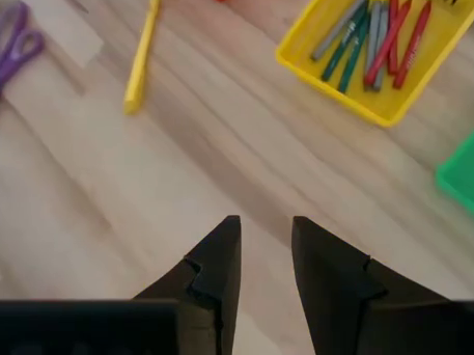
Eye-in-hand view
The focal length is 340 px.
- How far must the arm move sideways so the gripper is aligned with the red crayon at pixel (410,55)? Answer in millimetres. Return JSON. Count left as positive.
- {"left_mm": -145}
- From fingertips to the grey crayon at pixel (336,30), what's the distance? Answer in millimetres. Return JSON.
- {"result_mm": 274}
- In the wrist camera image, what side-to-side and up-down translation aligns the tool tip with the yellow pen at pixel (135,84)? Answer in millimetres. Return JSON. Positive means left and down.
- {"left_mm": 121, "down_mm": -15}
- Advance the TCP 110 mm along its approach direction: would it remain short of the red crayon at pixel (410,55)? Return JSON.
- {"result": true}
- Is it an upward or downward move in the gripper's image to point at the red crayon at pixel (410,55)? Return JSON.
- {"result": "up"}
